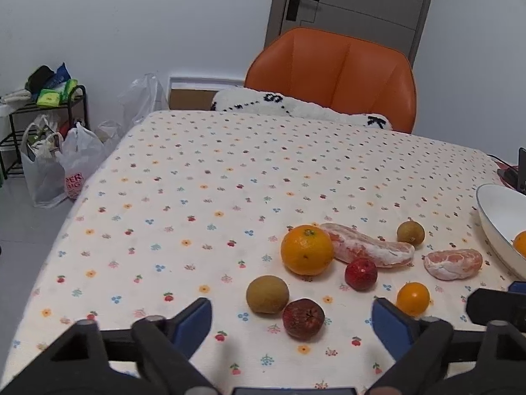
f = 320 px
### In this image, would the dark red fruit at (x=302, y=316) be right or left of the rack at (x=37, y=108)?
right

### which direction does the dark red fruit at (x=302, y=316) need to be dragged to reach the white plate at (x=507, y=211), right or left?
right

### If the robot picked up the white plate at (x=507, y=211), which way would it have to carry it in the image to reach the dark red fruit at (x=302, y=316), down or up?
down

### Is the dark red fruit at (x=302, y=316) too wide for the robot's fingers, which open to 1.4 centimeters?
Yes.

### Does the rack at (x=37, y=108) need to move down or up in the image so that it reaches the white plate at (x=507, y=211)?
down

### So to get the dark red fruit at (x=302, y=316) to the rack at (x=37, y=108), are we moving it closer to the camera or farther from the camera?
farther

